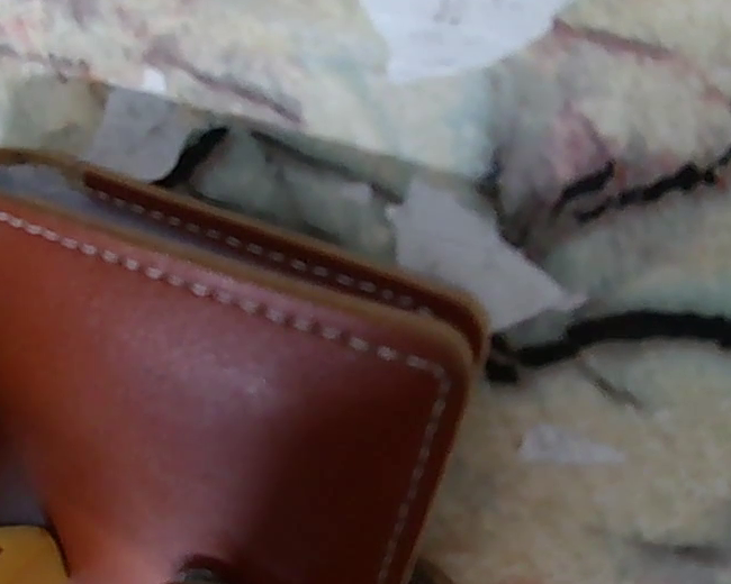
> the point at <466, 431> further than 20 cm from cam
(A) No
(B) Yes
A
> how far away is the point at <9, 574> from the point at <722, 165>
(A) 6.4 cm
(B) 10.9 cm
B
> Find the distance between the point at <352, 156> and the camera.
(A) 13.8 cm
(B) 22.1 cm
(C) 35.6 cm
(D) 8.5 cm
D
